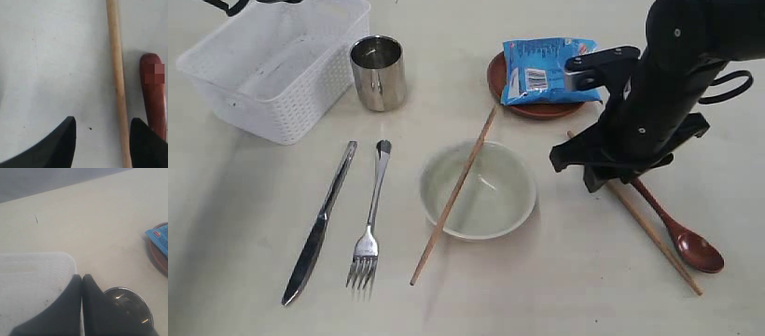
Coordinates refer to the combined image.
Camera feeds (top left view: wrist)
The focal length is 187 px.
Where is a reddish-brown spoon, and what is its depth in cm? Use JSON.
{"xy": [154, 95], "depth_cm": 13.3}
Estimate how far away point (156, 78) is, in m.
0.130
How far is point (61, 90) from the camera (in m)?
0.137
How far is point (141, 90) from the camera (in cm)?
13.7
